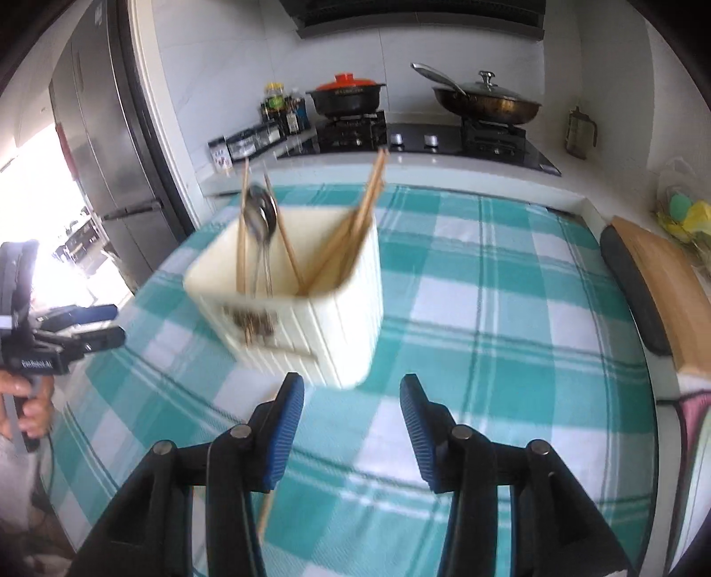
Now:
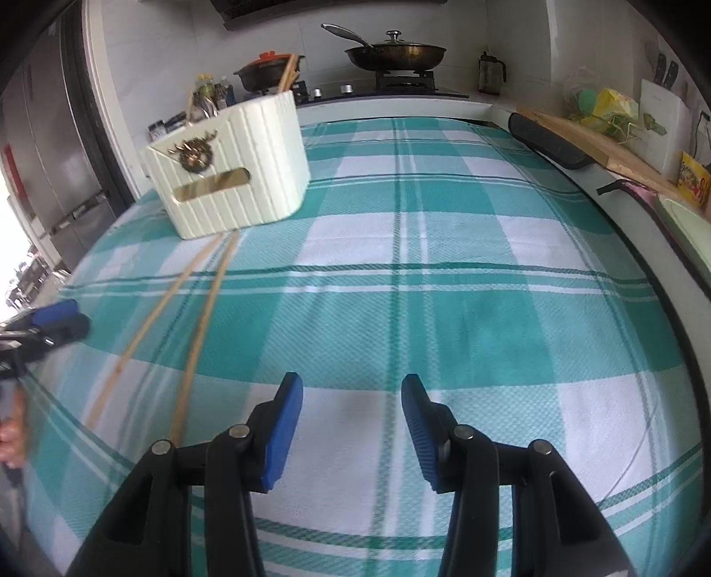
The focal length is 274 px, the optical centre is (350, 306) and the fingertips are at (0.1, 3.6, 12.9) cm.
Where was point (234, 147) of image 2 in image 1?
[299, 332]
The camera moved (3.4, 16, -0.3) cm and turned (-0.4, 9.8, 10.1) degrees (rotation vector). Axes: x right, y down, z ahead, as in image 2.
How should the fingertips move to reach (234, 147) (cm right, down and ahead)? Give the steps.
Same point in image 1: (299, 332)
Lens distortion: too large to triangulate
Depth by eye ~ 18.3 cm
Right of the camera ~ -9.6 cm
Down from the camera ~ -13.2 cm
From the fingertips = (right, down, depth) - fingertips = (-9.6, -13.2, 18.3) - (0.1, 3.6, 12.9) = (-9.7, -16.8, 5.4) cm
Is that point where the fingertips would close? no
